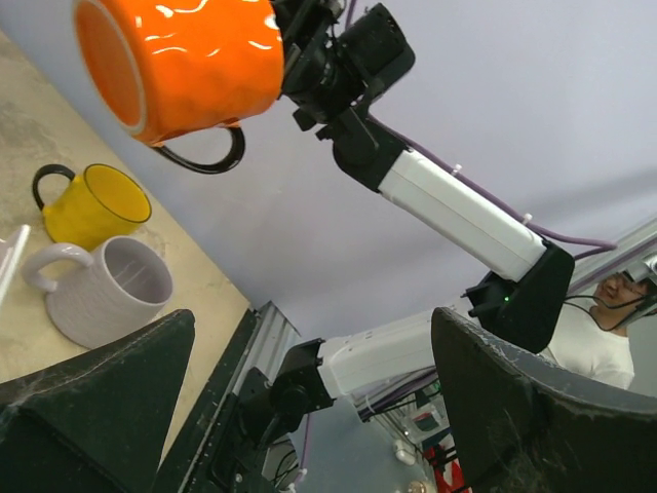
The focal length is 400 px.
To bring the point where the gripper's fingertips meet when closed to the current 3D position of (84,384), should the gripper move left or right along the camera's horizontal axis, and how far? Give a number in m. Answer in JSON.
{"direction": "left", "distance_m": 0.044}

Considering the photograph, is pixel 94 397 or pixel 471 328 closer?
pixel 94 397

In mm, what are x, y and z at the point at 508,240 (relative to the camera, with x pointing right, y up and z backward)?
(184, 10, -418)

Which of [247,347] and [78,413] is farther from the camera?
[247,347]

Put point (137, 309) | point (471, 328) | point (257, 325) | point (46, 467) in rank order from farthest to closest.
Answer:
point (257, 325) → point (137, 309) → point (471, 328) → point (46, 467)

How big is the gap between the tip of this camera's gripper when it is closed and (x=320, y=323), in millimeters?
685

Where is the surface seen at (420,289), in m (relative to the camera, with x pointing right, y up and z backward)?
(0.170, -0.077, -0.786)

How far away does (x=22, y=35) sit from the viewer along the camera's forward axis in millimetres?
668

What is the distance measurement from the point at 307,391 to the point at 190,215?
432 mm

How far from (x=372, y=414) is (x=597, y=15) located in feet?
2.635

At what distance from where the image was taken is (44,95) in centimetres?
61.7

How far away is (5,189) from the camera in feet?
1.488

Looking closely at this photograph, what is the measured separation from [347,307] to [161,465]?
1.508ft

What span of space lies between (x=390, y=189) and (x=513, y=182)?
0.383 metres

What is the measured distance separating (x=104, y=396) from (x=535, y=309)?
42.7 centimetres

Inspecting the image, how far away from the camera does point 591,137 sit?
65.9 centimetres

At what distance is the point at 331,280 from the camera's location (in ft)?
2.590

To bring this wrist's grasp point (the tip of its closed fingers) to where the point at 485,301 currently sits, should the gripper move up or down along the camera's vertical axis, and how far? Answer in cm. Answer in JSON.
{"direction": "down", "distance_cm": 3.4}

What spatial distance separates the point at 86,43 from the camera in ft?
0.718

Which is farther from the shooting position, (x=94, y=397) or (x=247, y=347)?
(x=247, y=347)

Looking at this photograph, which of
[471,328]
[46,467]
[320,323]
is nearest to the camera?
[46,467]

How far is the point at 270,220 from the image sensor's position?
29.66 inches

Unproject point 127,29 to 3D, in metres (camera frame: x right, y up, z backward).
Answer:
(-0.096, 0.103, -0.185)

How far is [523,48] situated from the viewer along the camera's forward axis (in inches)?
24.45

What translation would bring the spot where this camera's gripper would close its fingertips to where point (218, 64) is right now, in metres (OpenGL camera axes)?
(-0.053, 0.124, -0.063)

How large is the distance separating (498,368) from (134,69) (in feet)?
0.675

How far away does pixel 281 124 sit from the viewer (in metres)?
0.705
